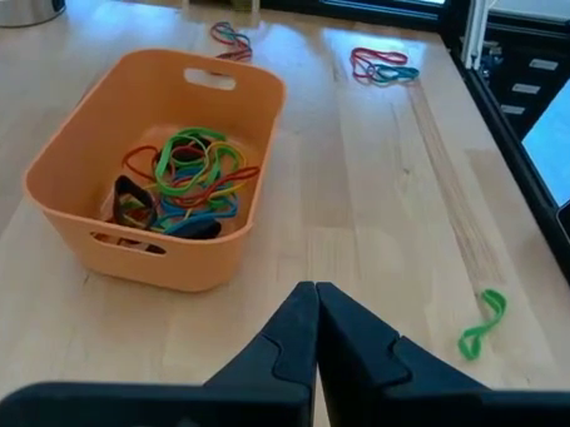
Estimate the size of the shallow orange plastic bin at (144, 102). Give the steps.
True size ~ 16.4 cm
Edge pixels: (53, 137), (260, 190)
Apparent size = sqrt((260 - 53)**2 + (190 - 137)**2) = 214 px
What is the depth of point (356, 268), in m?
0.327
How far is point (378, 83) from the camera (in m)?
0.524
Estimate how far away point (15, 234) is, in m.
0.308
